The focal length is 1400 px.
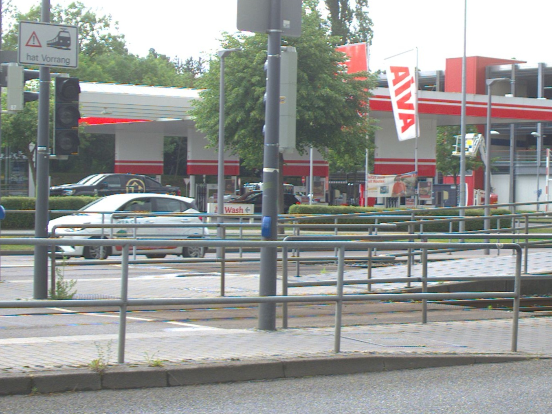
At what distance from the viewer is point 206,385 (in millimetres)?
9892

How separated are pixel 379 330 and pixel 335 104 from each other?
95.0 ft

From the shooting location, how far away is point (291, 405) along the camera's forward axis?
9423 millimetres

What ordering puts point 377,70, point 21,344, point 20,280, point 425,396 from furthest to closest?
point 377,70 → point 20,280 → point 21,344 → point 425,396

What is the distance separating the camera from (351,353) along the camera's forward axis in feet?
37.0

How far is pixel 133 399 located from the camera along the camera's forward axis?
9.42 m

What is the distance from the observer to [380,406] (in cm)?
948

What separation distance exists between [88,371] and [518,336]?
520 centimetres

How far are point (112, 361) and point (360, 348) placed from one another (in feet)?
8.51

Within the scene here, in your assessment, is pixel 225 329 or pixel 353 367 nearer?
pixel 353 367

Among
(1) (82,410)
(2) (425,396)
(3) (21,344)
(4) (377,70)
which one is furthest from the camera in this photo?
(4) (377,70)

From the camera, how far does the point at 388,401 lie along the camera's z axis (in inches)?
381

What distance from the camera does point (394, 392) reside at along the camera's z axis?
10.1 metres

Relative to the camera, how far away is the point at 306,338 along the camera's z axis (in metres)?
12.4

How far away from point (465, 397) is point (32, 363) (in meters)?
3.14

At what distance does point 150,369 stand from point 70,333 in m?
2.70

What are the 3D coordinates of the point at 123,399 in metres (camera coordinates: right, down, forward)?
(-1.03, 1.28, 9.36)

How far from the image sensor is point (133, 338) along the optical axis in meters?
12.2

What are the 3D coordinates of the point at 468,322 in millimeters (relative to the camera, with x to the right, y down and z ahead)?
(1982, 1176, 14351)

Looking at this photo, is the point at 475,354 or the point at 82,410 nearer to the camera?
the point at 82,410

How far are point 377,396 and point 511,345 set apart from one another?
3.25 metres

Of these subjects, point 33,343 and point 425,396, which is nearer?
point 425,396

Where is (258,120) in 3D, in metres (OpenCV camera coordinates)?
(-0.53, -2.60, 42.33)
